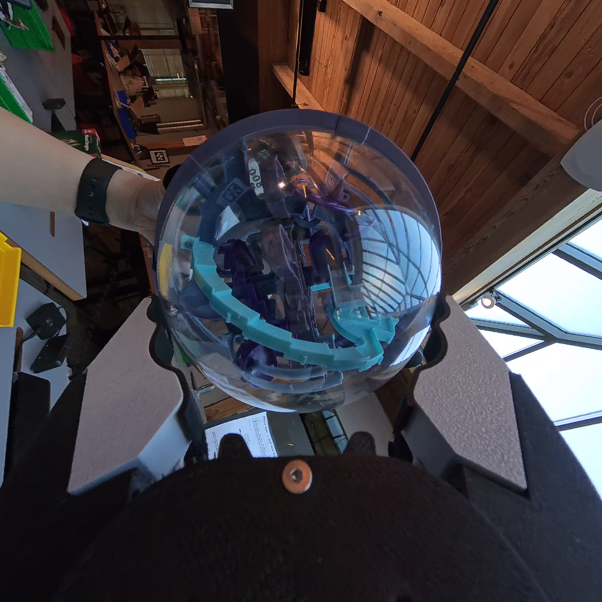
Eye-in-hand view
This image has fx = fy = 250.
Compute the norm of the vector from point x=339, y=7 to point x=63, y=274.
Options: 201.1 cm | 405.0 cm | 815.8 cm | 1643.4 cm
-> 405.0 cm
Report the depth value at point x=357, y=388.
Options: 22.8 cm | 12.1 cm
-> 12.1 cm
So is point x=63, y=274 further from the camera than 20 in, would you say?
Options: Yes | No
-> Yes
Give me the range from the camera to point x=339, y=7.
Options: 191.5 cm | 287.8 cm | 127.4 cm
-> 287.8 cm
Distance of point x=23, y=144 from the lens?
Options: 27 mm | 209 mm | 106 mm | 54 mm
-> 209 mm
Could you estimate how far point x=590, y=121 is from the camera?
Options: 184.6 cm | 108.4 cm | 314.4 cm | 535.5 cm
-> 108.4 cm
